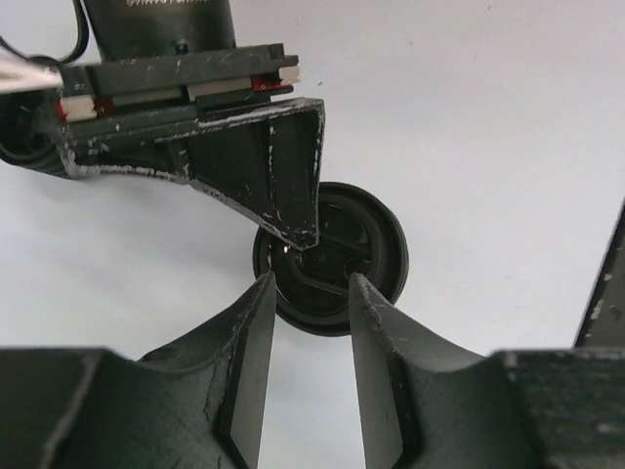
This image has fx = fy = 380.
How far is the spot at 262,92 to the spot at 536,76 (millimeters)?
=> 245 millimeters
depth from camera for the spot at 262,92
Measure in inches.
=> 6.5 inches
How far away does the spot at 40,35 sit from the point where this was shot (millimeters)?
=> 378 millimeters
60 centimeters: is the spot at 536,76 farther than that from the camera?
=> no
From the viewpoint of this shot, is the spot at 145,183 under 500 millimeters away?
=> yes
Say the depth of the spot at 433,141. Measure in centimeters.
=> 30.8 centimeters
